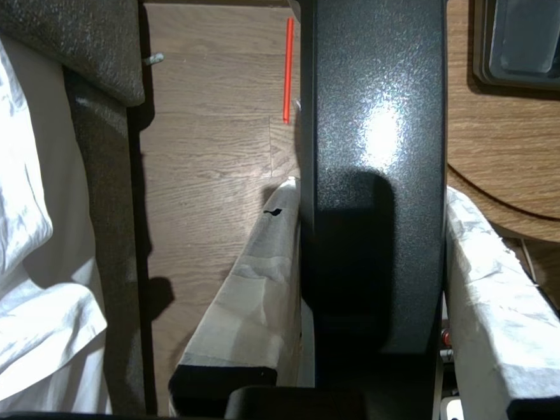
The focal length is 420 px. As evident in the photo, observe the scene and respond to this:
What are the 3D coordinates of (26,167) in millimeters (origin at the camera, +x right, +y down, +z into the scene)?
(-202, -34, 357)

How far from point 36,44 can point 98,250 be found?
0.27 meters

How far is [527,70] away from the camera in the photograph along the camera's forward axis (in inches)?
12.26

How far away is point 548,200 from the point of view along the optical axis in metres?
0.34

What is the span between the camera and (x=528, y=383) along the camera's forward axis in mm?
62

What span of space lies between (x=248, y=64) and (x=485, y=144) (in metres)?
0.68

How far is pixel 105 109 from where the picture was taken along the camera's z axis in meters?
0.66

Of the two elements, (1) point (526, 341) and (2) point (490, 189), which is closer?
(1) point (526, 341)

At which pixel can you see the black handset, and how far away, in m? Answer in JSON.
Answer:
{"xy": [378, 139], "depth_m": 0.111}

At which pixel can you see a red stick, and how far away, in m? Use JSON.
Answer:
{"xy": [288, 70], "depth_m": 0.921}

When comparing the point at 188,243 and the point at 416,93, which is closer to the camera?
the point at 416,93

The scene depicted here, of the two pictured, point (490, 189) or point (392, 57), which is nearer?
point (392, 57)

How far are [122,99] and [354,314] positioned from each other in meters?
0.68

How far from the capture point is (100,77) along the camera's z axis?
583 millimetres

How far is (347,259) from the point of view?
112 millimetres

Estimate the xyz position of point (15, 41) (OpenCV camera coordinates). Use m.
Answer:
(-0.243, -0.157, 0.416)

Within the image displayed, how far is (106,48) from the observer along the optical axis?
0.59 meters

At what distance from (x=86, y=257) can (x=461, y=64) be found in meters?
0.47

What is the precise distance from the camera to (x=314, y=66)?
0.11m
